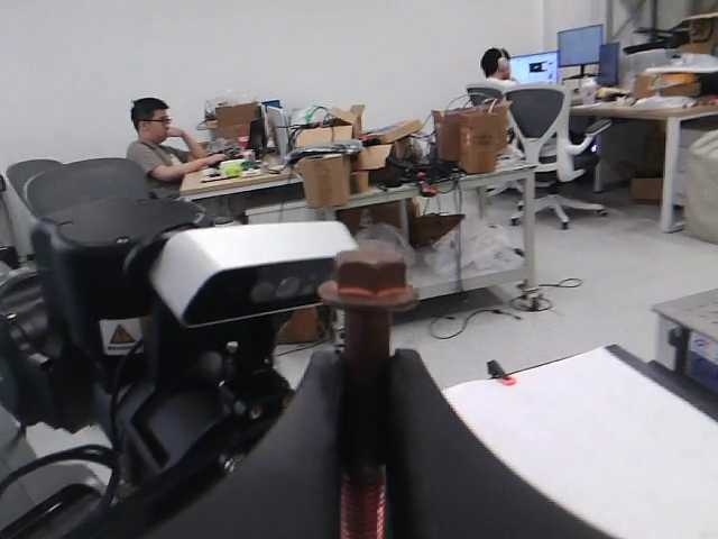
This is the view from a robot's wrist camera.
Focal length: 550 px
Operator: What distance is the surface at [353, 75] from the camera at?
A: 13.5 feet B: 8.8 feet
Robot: A: 13.5 feet
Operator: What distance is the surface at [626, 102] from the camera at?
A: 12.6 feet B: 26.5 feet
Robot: A: 12.6 feet
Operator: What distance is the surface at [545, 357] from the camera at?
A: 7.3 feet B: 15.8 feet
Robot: A: 7.3 feet
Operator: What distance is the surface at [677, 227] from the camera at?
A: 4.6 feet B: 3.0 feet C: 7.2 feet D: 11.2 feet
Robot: D: 11.2 feet
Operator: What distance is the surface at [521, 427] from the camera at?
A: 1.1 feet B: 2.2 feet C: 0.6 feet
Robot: B: 2.2 feet
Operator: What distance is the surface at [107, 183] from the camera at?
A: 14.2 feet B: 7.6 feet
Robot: B: 7.6 feet
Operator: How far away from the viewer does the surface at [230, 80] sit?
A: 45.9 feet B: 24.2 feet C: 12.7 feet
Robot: C: 12.7 feet
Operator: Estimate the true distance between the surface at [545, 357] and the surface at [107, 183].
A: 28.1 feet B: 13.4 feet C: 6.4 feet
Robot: C: 6.4 feet
